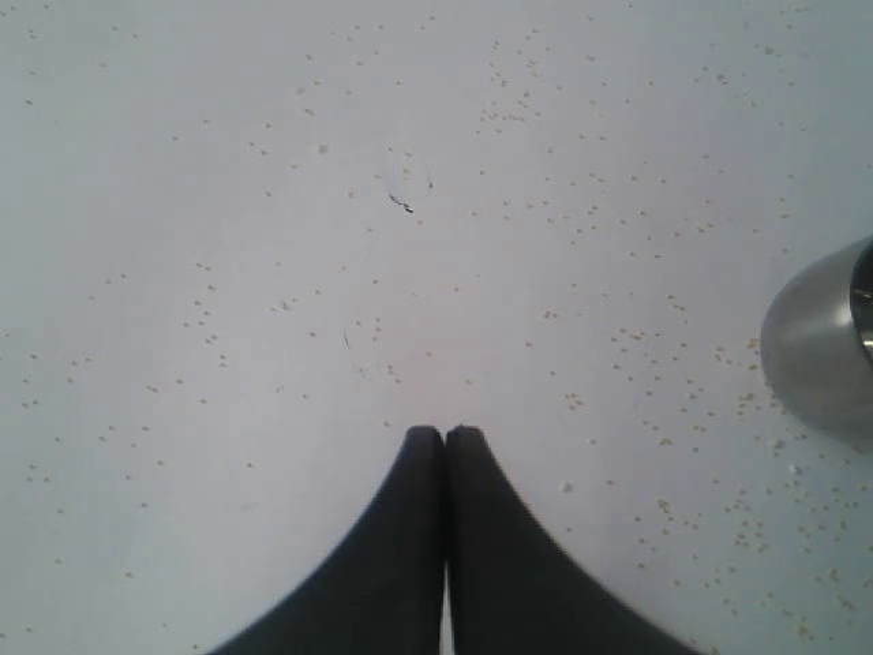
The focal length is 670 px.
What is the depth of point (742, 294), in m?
0.30
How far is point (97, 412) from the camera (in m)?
0.30
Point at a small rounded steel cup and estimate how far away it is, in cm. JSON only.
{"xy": [821, 343], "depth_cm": 23.2}
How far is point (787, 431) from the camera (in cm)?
28.5
